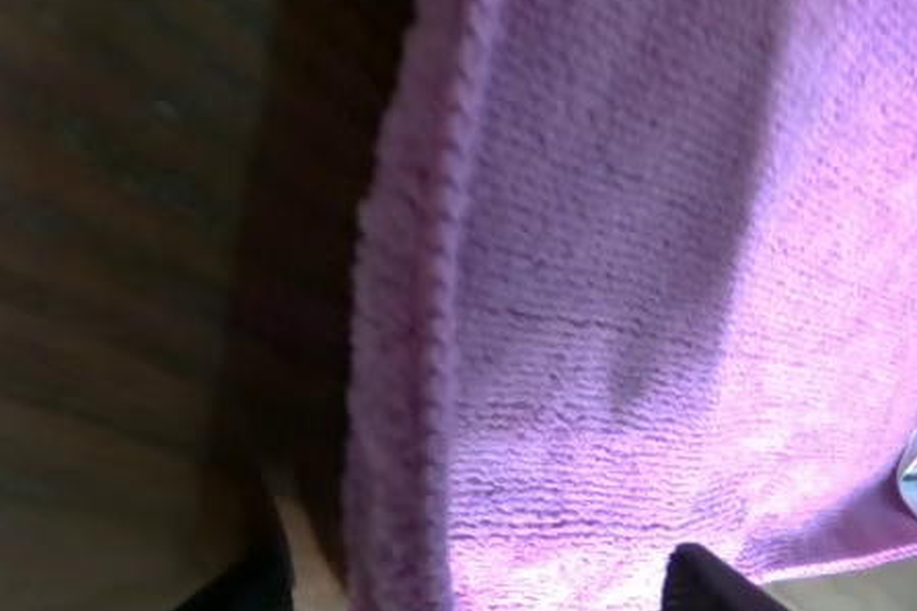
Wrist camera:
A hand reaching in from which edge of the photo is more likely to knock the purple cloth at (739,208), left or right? right
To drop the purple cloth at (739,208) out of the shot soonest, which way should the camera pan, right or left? left
